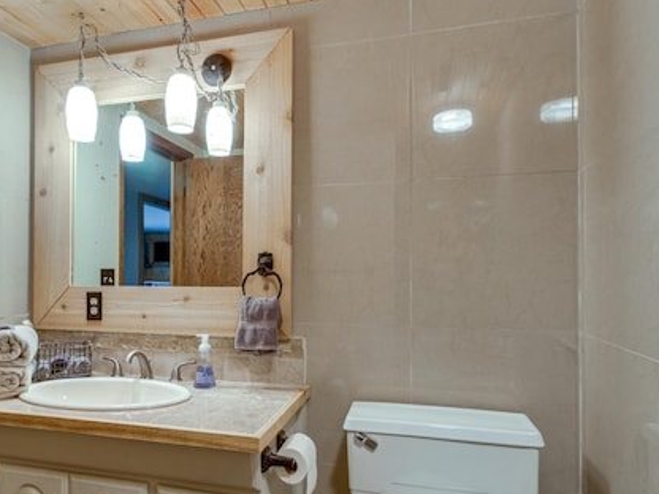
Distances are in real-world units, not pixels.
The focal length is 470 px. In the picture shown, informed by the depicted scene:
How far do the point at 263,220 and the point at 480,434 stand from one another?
0.90 metres

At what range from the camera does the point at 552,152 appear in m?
1.46

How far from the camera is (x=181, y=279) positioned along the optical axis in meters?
1.65

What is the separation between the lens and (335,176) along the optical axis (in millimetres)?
1567

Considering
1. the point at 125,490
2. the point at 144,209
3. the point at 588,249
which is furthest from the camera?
the point at 144,209

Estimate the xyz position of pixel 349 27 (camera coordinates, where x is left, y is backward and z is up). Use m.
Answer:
(-0.06, -1.59, 0.72)

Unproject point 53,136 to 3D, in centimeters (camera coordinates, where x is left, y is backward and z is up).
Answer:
(110, -175, 44)

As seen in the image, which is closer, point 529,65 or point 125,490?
point 125,490

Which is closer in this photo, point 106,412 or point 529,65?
point 106,412

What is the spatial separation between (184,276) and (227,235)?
22cm

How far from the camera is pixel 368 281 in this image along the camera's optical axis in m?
1.53

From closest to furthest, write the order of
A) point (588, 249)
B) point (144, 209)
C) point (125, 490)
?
point (125, 490) → point (588, 249) → point (144, 209)

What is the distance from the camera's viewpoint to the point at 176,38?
5.59 ft

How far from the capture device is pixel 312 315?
5.11ft

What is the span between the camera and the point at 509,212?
4.83ft

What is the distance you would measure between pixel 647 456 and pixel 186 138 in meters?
1.56

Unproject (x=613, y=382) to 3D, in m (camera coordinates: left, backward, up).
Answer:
(-0.67, -1.21, -0.33)

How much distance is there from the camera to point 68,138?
1.74 metres

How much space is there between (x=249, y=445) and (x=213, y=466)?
14 centimetres

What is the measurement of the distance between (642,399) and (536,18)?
3.55ft

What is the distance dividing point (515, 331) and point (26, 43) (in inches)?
81.4

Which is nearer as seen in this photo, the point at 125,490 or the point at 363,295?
the point at 125,490

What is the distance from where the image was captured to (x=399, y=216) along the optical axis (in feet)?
4.99
